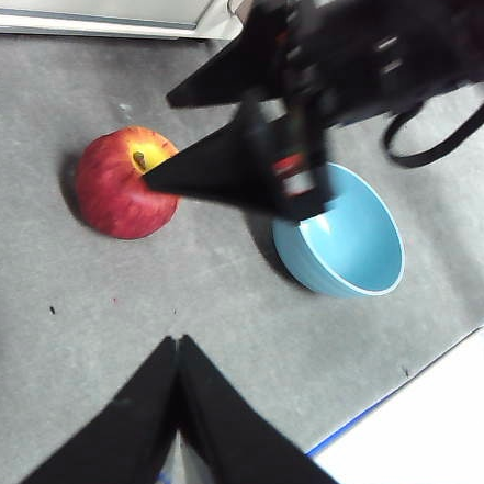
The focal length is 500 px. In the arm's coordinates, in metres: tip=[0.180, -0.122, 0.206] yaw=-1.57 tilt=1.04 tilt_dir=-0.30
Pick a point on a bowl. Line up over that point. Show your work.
Bowl: at (344, 240)
Spot straight below the gripper: (16, 471)
Gap right in the image ~ 0.261 m
Gap up in the image ~ 0.212 m
Image right, in the arm's axes = (cos(yaw), sin(yaw)) = (cos(-1.57), sin(-1.57)) = (0.001, -1.000)
Image up, in the arm's axes = (-sin(yaw), cos(yaw)) = (1.000, 0.001)
Move = gap right * image right + gap up * image up = 0.261 * (0.001, -1.000) + 0.212 * (1.000, 0.001) = (0.212, -0.261) m
New position = tip + move = (0.180, -0.122) + (0.212, -0.261) = (0.392, -0.383) m
Length of the move = sqrt(0.212**2 + (-0.261)**2) = 0.336 m
Lined up to begin with (within 0.02 m)? 0.336 >= 0.02, so no
